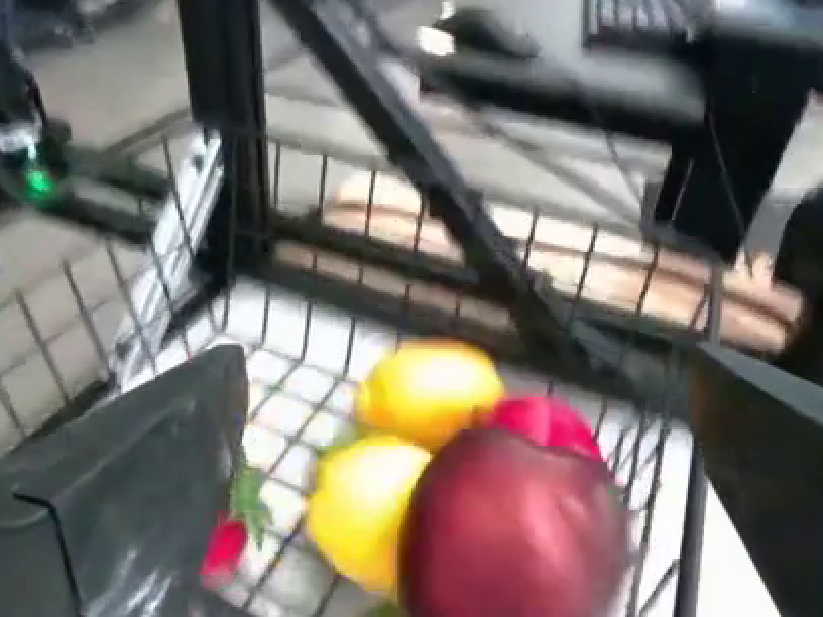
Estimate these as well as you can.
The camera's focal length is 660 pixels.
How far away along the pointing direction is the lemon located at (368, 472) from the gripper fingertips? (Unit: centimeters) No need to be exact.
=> 10 cm
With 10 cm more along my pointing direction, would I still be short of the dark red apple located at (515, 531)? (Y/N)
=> N
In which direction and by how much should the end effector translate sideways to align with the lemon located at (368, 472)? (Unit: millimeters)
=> left: 25 mm
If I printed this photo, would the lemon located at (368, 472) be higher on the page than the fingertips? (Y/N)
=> N
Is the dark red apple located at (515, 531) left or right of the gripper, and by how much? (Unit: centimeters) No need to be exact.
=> right: 2 cm
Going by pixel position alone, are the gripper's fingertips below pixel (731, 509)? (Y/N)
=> N
